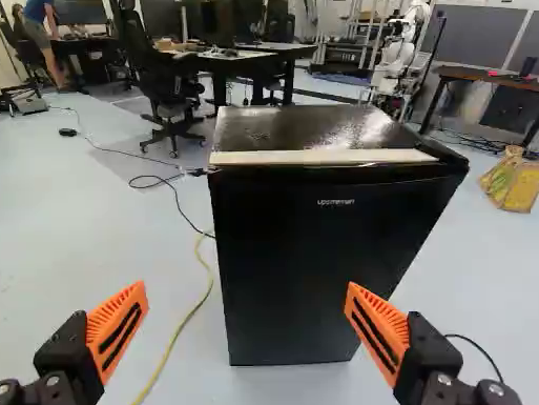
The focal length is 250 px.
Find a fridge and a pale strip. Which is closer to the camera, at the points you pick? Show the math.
Fridge: pixel (320, 258), depth ≈ 56.8 cm
Pale strip: pixel (320, 157), depth ≈ 46.9 cm
Depths: 46.9 < 56.8
Answer: pale strip
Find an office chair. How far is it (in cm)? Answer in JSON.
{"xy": [169, 73], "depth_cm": 183.5}
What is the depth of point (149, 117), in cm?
331.3
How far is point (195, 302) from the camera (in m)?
1.15
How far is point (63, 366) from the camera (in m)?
0.11
